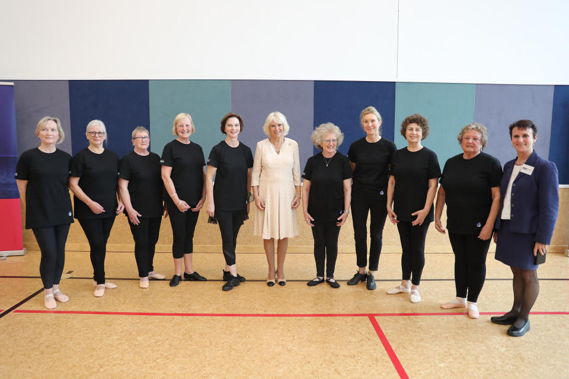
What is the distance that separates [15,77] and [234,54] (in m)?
2.85

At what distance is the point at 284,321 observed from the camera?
290 centimetres

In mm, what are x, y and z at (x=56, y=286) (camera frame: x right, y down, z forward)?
(-2029, 866, 3277)

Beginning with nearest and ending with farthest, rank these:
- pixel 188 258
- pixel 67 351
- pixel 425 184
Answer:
1. pixel 67 351
2. pixel 425 184
3. pixel 188 258

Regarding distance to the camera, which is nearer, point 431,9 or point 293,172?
point 293,172

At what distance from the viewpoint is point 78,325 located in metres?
2.80

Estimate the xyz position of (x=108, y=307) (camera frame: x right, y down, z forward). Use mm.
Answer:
(-1501, 1010, 3152)

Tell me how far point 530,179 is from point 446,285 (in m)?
1.61

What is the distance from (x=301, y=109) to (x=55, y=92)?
3.22 m

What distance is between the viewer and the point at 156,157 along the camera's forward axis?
141 inches

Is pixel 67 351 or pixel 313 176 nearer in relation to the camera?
pixel 67 351

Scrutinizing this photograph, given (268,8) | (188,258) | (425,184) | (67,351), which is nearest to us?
(67,351)

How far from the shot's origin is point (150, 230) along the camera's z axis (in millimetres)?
3650

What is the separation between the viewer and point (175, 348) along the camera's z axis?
2484 millimetres

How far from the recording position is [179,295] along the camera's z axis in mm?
3422

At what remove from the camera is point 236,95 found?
4828 mm

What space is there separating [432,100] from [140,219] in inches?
154

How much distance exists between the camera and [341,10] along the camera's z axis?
187 inches

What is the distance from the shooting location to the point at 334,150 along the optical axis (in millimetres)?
3477

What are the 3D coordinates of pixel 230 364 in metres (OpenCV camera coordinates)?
(-0.34, 1.09, 2.31)

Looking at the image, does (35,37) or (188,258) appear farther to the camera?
(35,37)

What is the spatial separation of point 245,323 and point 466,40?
14.8 ft

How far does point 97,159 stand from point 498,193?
10.9ft
